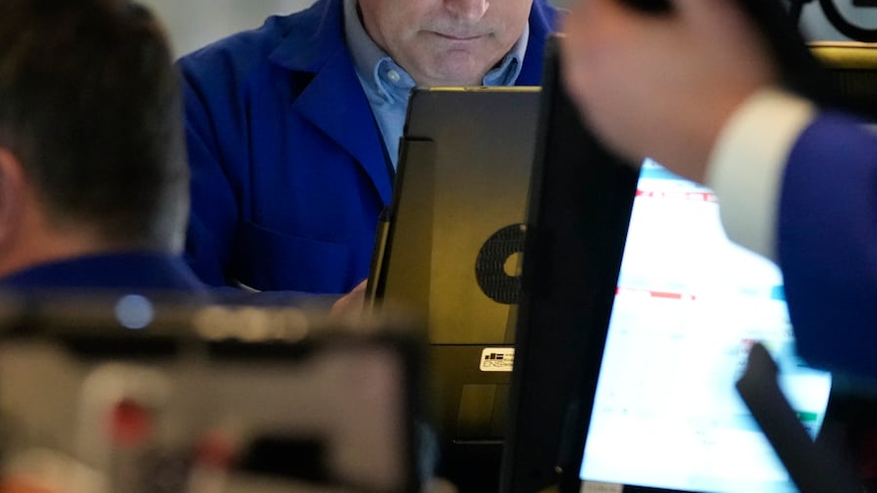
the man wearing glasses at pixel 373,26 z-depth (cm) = 224
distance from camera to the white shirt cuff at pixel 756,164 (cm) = 136
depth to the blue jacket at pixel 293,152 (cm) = 220
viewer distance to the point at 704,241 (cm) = 165
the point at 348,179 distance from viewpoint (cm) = 220
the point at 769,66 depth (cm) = 138
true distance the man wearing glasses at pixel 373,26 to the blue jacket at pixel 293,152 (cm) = 12
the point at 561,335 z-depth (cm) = 165
